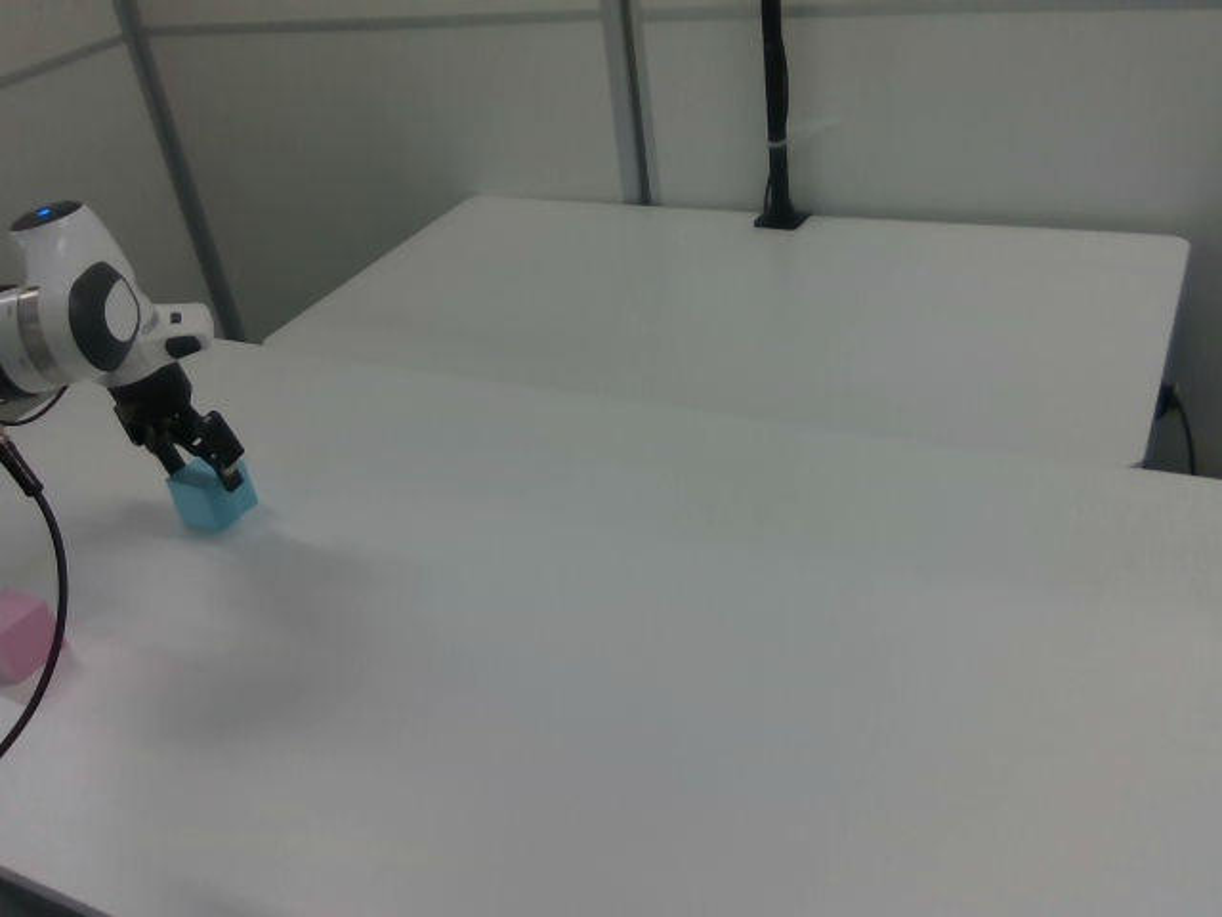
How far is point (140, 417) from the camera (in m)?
1.206
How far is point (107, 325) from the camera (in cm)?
104.6
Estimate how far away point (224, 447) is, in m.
1.263
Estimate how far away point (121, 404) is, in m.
1.202
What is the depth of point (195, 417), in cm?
123.0
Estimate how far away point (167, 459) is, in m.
1.317
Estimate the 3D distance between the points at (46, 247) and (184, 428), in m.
0.246
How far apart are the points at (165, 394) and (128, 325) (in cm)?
13.3
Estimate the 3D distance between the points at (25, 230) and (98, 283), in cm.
8.8
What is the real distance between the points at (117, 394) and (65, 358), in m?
0.158
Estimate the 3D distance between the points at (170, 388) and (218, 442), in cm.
7.3
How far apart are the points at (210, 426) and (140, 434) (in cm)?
14.1
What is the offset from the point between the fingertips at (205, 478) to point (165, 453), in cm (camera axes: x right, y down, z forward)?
-4.5, -2.8, -0.1
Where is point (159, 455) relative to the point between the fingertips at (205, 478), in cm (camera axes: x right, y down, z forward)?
-4.9, -2.6, -0.8
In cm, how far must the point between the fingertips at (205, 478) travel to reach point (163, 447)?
5.8
